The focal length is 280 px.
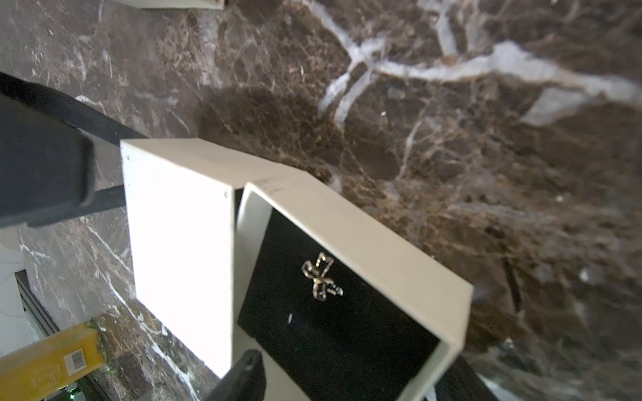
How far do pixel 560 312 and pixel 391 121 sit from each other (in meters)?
0.07

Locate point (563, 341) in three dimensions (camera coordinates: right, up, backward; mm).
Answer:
(72, -39, -75)

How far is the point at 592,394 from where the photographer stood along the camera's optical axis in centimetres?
7.3

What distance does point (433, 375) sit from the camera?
0.07m

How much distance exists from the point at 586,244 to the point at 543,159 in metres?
0.02

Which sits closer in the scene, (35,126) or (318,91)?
(35,126)

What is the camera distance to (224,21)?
13.5cm

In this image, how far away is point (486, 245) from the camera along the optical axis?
0.08 metres

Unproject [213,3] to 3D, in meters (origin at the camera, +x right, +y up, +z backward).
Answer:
(-0.046, 0.080, -0.128)

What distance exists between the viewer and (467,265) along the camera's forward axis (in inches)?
3.48

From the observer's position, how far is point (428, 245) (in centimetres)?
9.5

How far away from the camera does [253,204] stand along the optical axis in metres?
0.10

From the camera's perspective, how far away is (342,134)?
4.25 inches

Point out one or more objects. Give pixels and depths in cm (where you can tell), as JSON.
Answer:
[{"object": "earring", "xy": [321, 275]}, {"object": "drawer", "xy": [361, 225], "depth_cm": 9.9}, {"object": "cream jewelry box", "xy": [179, 258], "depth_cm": 12.4}]

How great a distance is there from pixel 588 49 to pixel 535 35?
0.48 inches

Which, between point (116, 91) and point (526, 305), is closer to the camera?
point (526, 305)

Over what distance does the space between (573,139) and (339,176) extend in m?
0.07

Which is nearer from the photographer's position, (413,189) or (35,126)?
(35,126)
